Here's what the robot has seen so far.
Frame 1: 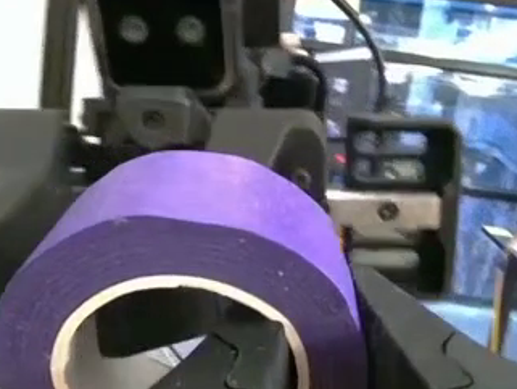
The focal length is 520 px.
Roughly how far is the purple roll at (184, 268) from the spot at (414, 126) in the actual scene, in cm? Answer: ~10.0 cm
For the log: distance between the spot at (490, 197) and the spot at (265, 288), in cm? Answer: Looks like 398.2 cm.
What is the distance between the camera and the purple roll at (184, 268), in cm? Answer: I'd say 8.0 cm.
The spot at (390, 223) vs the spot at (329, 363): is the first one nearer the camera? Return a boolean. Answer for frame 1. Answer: false
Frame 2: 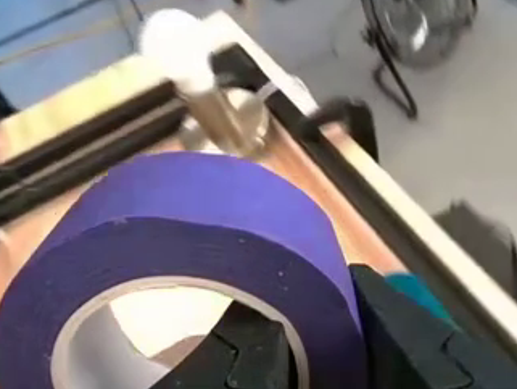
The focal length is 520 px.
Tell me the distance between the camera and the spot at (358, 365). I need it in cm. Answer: The depth is 8.3 cm.
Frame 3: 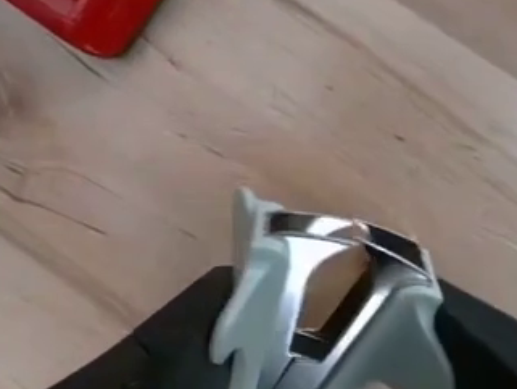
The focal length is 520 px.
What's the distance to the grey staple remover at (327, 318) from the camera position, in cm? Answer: Close to 9.2 cm.
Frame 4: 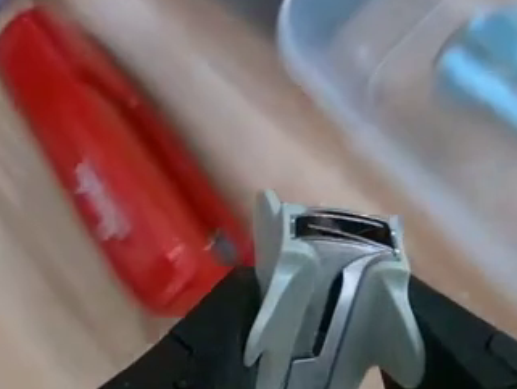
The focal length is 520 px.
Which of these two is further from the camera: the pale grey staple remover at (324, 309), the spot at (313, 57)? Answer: It's the spot at (313, 57).
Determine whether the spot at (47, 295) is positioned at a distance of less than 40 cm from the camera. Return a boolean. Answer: true
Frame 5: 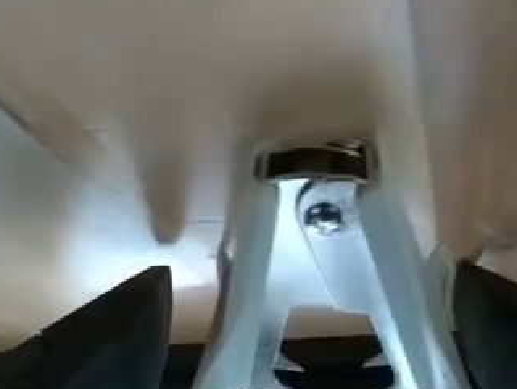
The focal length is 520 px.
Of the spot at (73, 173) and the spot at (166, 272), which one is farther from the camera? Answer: The spot at (166, 272) is the more distant one.
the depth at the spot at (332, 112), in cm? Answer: 6.4 cm, roughly.
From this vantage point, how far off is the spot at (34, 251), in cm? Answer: 10.7 cm, roughly.
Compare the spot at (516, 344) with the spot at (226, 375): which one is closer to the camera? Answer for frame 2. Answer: The nearer one is the spot at (226, 375).
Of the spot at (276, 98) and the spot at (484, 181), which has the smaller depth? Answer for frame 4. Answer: The spot at (484, 181), it seems.
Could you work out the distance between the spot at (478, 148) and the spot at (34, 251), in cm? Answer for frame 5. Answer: Best guess: 8.6 cm.
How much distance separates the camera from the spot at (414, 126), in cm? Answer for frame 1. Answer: Maybe 15.5 cm.
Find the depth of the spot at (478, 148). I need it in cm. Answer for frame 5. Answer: Approximately 6.9 cm.
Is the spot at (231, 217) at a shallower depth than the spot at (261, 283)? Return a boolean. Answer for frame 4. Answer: false
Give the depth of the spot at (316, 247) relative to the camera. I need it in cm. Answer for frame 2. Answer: Around 8.1 cm.
